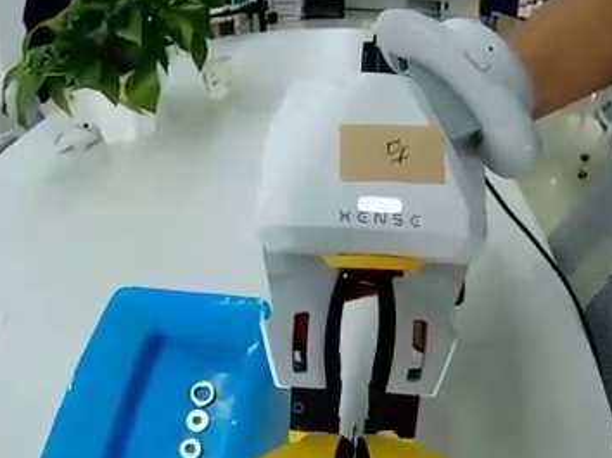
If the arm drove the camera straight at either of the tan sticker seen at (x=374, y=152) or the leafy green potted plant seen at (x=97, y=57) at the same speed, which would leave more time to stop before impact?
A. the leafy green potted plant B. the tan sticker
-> A. the leafy green potted plant
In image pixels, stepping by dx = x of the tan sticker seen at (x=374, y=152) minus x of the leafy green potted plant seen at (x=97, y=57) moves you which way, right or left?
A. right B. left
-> A. right
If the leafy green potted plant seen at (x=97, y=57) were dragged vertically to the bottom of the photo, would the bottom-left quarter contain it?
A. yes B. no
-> A. yes
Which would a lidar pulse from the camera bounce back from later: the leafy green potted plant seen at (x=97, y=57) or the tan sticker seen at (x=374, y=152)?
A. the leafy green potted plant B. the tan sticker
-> A. the leafy green potted plant
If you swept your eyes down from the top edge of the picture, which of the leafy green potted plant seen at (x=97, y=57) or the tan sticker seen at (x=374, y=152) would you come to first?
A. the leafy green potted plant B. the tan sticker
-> A. the leafy green potted plant
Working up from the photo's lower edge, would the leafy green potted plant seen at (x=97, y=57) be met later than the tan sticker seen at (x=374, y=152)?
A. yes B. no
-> A. yes
